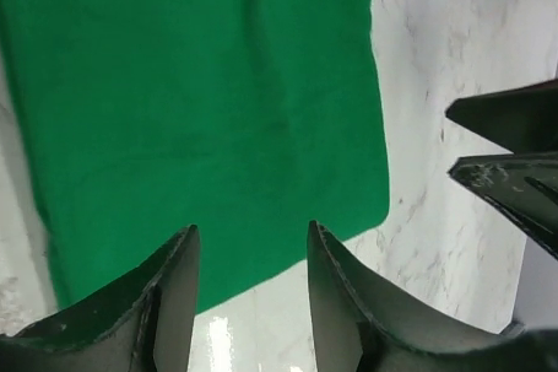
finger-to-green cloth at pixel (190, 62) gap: 12.0cm
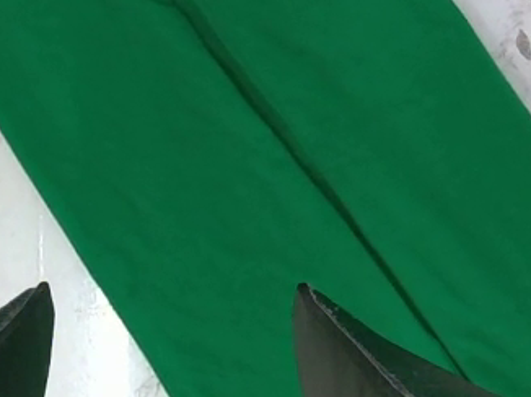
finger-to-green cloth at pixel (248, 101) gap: 18.3cm
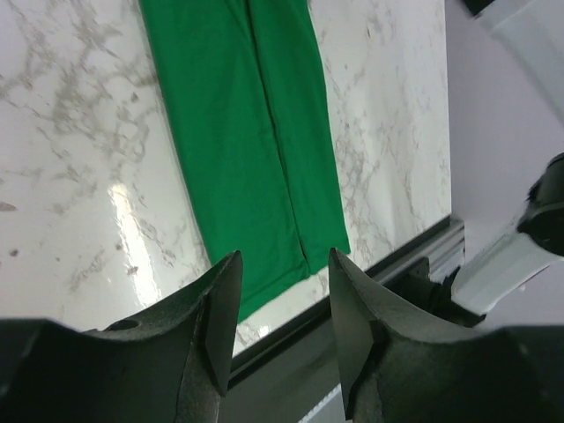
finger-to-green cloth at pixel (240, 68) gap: 27.0cm
